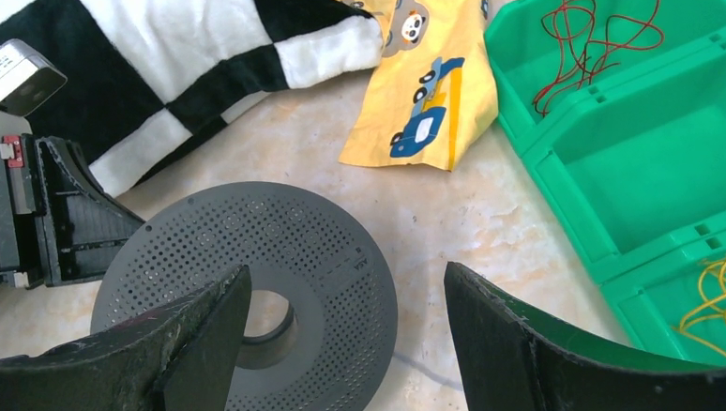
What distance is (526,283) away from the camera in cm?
34.2

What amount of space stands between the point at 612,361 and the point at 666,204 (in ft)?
1.116

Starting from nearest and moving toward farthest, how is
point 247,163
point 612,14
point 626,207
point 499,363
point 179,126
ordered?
point 499,363
point 626,207
point 612,14
point 179,126
point 247,163

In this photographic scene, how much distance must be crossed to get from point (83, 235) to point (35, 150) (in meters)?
0.062

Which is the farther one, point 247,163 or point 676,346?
point 247,163

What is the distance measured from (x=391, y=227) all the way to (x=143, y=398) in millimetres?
332

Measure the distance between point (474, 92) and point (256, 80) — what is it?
9.41 inches

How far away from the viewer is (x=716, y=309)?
284 mm

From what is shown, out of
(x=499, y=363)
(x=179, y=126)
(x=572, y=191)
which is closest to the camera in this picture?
(x=499, y=363)

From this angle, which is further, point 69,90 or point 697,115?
point 69,90

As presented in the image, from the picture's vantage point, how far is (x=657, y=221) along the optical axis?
32.9 cm

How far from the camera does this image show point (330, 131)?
0.463m

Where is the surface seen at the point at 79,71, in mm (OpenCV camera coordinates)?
(-271, -127, 381)

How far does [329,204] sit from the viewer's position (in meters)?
0.280

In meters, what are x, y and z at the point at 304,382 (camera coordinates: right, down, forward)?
(-0.041, 0.122, 0.276)

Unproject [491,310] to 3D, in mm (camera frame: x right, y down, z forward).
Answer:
(32, 26, 100)

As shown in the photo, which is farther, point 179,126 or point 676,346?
point 179,126

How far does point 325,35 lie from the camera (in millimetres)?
423

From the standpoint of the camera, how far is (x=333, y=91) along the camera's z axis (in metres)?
0.486

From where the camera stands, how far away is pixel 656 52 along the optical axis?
0.360 meters

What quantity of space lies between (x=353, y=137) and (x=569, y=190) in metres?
0.225

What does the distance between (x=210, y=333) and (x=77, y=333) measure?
472 millimetres

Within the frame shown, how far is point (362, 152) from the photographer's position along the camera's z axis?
1.420ft
